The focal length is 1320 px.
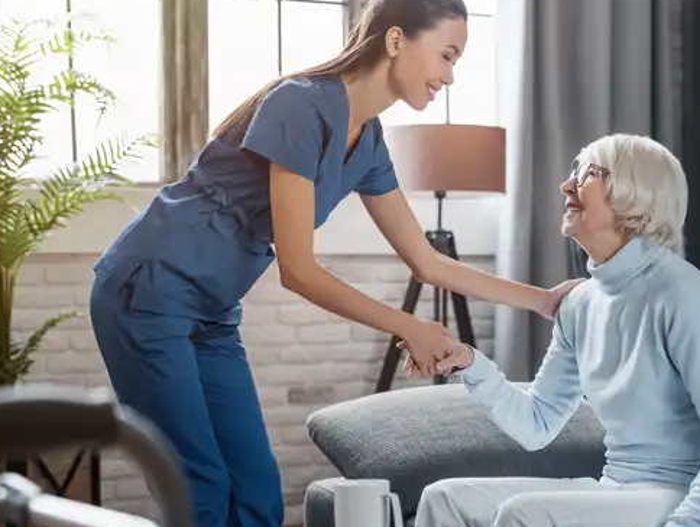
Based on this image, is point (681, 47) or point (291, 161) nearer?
point (291, 161)

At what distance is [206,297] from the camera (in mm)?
2130

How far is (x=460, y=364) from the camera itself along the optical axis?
205 centimetres

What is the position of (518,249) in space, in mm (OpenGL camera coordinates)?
(560, 46, -4388)

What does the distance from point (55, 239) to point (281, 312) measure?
753 mm

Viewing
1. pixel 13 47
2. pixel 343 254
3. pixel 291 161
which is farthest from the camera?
pixel 343 254

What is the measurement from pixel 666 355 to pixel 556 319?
1.03 feet

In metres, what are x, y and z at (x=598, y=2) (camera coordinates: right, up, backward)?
(0.85, 0.90, -4.52)

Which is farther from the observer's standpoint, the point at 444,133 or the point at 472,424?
the point at 444,133

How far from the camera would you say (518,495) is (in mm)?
1932

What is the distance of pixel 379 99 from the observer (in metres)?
2.18

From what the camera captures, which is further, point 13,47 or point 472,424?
point 13,47

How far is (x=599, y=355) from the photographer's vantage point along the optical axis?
2.10 meters

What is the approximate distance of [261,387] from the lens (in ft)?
13.8

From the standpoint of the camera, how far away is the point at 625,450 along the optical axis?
206 cm

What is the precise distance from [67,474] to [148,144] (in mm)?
916

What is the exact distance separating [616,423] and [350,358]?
90.6 inches

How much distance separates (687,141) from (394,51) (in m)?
3.02

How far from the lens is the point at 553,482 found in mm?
2095

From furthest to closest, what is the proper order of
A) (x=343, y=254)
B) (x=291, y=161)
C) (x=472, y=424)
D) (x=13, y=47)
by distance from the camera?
(x=343, y=254), (x=13, y=47), (x=472, y=424), (x=291, y=161)

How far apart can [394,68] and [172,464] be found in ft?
5.75

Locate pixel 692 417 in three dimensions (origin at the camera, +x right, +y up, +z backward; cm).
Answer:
(52, -23, -199)

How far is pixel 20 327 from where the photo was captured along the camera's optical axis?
3857mm
